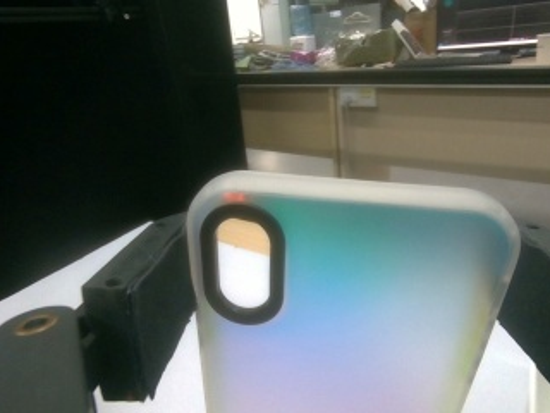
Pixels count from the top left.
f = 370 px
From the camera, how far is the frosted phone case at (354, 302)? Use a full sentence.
From the viewpoint of this photo, the frosted phone case at (354, 302) is 8.0 centimetres away.
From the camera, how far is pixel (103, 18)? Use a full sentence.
From the viewpoint of this photo, pixel (103, 18) is 125.5 centimetres away.
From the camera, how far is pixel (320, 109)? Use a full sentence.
From the viewpoint of this photo, pixel (320, 109) is 173.4 centimetres away.
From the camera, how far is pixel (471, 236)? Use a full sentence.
From the viewpoint of this photo, pixel (471, 236) is 7.1 centimetres away.
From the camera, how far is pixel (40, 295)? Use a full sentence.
From the viewpoint of this photo, pixel (40, 295) is 49.5 centimetres away.
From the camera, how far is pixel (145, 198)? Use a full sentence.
From the viewpoint of this photo, pixel (145, 198) is 148.6 centimetres away.
